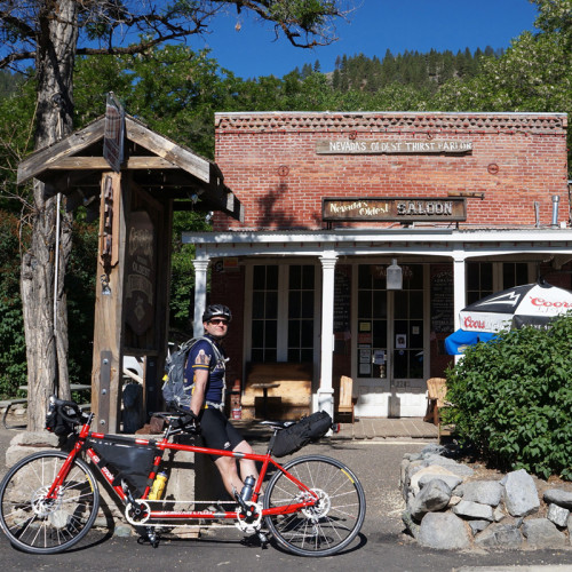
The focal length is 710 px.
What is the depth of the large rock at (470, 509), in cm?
557.0
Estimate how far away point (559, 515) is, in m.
5.488
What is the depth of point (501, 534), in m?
5.449
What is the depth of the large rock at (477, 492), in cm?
564.5
